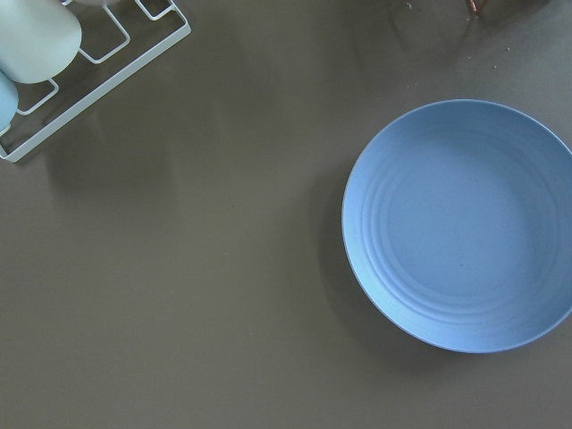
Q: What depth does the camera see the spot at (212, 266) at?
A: 39.5cm
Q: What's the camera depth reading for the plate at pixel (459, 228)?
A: 39.1cm
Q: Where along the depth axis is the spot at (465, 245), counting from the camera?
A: 38.8cm
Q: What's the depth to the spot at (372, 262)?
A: 38.0cm
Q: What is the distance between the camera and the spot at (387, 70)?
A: 41.6cm
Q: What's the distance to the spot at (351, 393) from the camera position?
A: 37.6cm
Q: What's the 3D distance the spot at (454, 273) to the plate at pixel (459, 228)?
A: 4.3cm
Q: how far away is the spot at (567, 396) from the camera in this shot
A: 36.9cm
